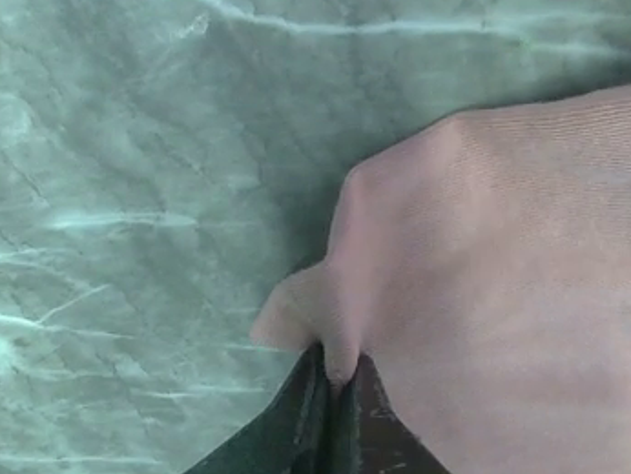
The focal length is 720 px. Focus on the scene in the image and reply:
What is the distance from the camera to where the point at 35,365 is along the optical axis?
0.154 metres

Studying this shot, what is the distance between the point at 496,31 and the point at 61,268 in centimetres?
9.2

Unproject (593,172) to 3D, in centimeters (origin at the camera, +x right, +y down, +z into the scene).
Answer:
(5.0, -1.2, 12.5)

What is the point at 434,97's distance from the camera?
0.122 metres

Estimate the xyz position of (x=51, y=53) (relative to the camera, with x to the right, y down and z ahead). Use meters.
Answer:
(-0.042, -0.029, 0.121)

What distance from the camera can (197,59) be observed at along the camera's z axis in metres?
0.120

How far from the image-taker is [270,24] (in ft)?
0.384

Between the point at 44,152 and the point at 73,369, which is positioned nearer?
the point at 44,152

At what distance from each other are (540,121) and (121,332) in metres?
0.092

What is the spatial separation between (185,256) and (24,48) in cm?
4.5

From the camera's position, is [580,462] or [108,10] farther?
[580,462]

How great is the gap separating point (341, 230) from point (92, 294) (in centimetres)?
5.2

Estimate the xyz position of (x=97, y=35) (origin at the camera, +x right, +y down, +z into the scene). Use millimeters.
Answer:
(-35, -32, 119)

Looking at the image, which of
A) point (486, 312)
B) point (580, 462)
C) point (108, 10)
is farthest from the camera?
point (580, 462)

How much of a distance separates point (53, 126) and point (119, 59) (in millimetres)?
17

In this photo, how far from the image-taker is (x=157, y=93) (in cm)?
12.4

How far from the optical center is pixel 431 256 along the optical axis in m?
0.137

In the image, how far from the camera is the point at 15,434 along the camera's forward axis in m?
0.165

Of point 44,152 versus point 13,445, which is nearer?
point 44,152

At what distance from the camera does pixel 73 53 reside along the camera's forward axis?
0.396 feet

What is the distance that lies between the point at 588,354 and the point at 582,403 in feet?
0.046

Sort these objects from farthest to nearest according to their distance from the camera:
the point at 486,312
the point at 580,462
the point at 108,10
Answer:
the point at 580,462 > the point at 486,312 > the point at 108,10

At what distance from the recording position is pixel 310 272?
0.138m
